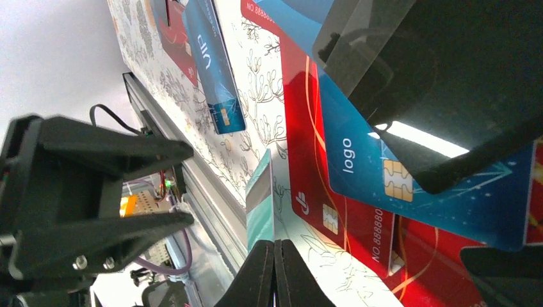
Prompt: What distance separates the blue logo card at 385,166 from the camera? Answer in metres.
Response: 0.077 m

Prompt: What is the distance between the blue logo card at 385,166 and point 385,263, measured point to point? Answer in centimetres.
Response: 3.5 cm

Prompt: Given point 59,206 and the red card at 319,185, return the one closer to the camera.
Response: The red card at 319,185

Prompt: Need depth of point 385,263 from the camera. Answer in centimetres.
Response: 8.9 cm

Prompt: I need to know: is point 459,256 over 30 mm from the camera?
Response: Yep

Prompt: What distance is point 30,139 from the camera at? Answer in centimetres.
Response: 15.5 cm

